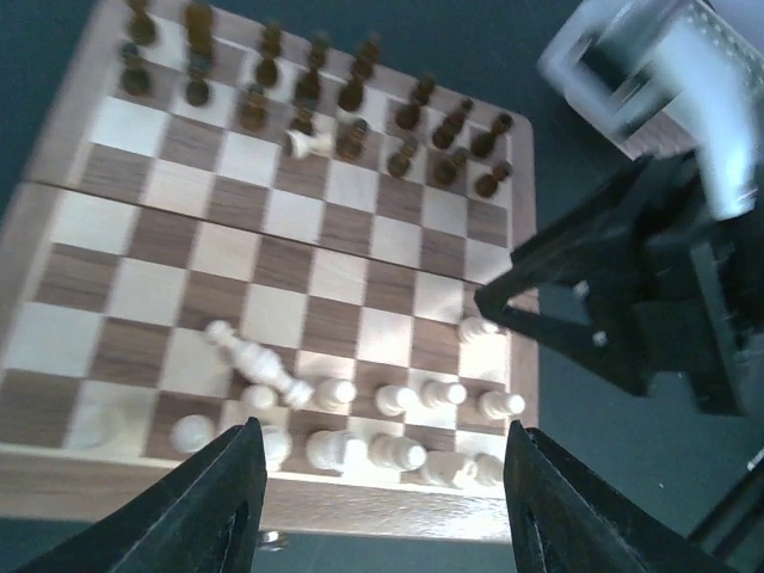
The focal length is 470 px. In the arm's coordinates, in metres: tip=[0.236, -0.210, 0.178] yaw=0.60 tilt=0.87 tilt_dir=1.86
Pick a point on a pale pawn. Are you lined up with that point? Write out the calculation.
Pale pawn: pixel (494, 405)
Where the gripper would land if it went straight down: (284, 459)
Offset right in the picture ≈ 0.110 m
Offset up in the picture ≈ 0.030 m
Picture right, in the arm's axes = (cos(yaw), sin(yaw)) = (cos(0.60), sin(0.60)) = (0.825, 0.565)
Picture up, in the arm's axes = (-sin(yaw), cos(yaw)) = (-0.565, 0.825)
Move = offset right · picture right + offset up · picture up = 0.110 · (0.825, 0.565) + 0.030 · (-0.565, 0.825) = (0.074, 0.087) m
New position = tip + move = (0.236, -0.210) + (0.074, 0.087) = (0.310, -0.123) m
Distance to move = √(0.074² + 0.087²) = 0.114 m
Lined up (within 0.02 m)? 0.114 ≥ 0.02, so no
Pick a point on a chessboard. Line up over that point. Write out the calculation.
Chessboard: pixel (349, 267)
Where the gripper would land if it went straight down: (284, 459)
Offset right in the picture ≈ 0.027 m
Offset up in the picture ≈ 0.101 m
Picture right, in the arm's axes = (cos(yaw), sin(yaw)) = (cos(0.60), sin(0.60)) = (0.825, 0.565)
Picture up, in the arm's axes = (-sin(yaw), cos(yaw)) = (-0.565, 0.825)
Move = offset right · picture right + offset up · picture up = 0.027 · (0.825, 0.565) + 0.101 · (-0.565, 0.825) = (-0.035, 0.099) m
New position = tip + move = (0.236, -0.210) + (-0.035, 0.099) = (0.201, -0.111) m
Distance to move = √((-0.035)² + 0.099²) = 0.105 m
Lined up before moving (within 0.02 m)? 0.105 ≥ 0.02, so no
